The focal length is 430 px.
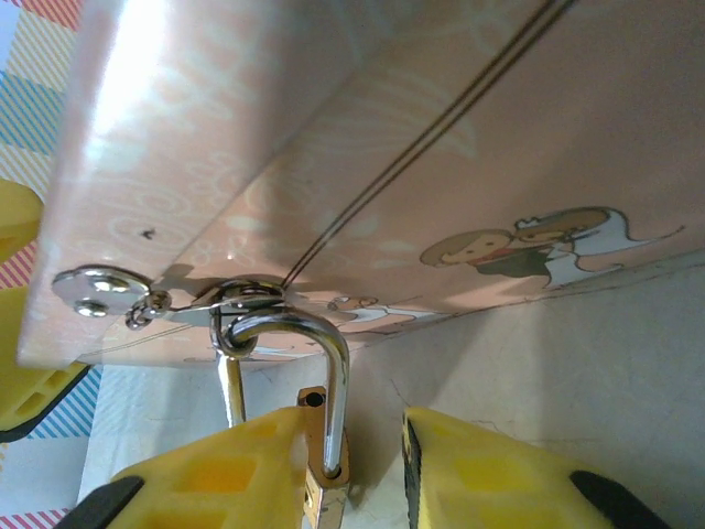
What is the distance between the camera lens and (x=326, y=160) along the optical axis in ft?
0.15

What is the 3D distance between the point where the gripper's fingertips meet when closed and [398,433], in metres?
0.03

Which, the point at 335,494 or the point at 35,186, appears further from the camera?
the point at 35,186

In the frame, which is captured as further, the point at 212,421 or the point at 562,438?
the point at 212,421

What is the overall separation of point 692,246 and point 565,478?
41 mm

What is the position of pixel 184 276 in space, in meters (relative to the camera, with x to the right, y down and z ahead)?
(-0.027, 0.002, 0.072)

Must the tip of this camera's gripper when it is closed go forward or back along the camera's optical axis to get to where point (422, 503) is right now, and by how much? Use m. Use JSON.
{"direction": "back", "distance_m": 0.025}

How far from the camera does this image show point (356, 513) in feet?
0.40

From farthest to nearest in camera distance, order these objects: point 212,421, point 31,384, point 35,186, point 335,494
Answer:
point 35,186, point 212,421, point 31,384, point 335,494

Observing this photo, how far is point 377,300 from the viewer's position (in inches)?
3.54

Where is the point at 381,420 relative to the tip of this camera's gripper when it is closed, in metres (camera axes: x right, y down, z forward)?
(0.008, 0.008, 0.028)

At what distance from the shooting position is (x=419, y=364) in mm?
113

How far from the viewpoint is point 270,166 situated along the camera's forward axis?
47mm

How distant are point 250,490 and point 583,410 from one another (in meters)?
0.06

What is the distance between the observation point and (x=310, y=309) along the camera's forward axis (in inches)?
3.70

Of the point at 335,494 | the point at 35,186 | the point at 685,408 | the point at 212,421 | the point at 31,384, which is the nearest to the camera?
the point at 685,408

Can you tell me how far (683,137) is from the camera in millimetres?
44

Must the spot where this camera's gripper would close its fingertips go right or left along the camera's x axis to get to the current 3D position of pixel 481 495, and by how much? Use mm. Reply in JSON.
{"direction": "right", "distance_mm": 17}

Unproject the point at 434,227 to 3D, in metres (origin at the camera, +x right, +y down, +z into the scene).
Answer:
(0.012, -0.005, 0.061)

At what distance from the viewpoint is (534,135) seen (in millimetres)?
43

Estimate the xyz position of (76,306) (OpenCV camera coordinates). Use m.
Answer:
(-0.049, 0.007, 0.077)

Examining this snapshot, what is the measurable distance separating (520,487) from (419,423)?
21mm

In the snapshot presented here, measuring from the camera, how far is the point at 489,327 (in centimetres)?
9.8

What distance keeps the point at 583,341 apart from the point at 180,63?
0.08m

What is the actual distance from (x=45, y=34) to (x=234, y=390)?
0.67m

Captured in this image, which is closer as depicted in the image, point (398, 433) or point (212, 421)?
point (398, 433)

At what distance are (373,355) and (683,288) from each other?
0.256 feet
